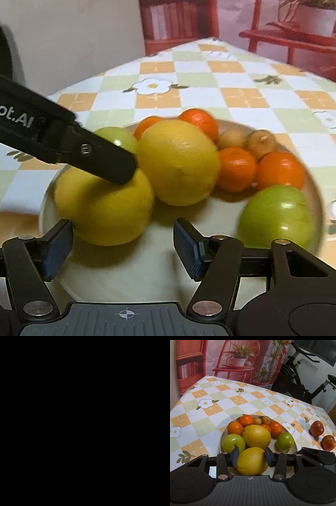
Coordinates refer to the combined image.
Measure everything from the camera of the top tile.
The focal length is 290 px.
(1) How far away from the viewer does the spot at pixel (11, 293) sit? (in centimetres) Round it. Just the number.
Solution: 6
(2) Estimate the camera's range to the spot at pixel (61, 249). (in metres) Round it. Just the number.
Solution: 0.11
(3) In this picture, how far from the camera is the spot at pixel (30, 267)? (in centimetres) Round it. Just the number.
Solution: 7
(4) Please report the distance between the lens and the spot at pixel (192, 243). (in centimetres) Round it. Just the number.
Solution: 11
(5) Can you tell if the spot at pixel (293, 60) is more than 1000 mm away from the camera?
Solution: No.
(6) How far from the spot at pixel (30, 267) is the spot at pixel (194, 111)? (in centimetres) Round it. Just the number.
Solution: 20
